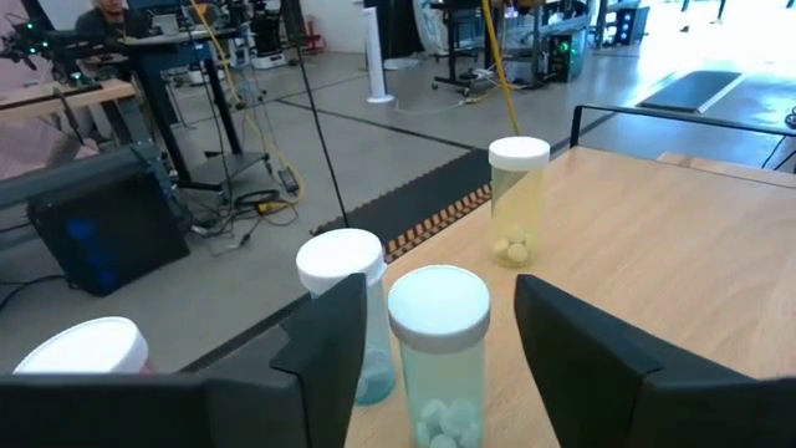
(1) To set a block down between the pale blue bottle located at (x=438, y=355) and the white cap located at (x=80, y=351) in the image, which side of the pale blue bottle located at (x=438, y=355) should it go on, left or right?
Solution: Left.
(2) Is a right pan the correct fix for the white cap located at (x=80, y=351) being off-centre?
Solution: No.
